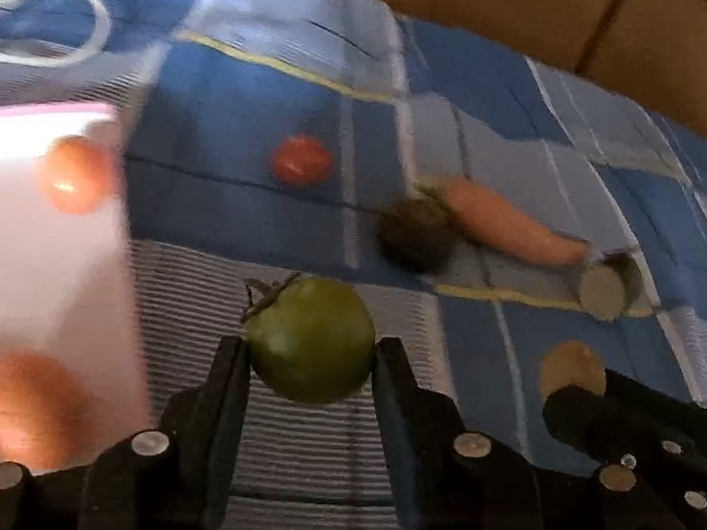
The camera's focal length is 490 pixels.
Suppose the green fruit located at (x=310, y=340) were placed in the small red tomato located at (x=301, y=160)'s spot. Would it appear smaller in the camera image than it does now?
Answer: yes
If a lamp at the camera lit two equally pale objects, which would get less light, the small red tomato located at (x=301, y=160) or the green fruit located at (x=310, y=340)?
Answer: the small red tomato
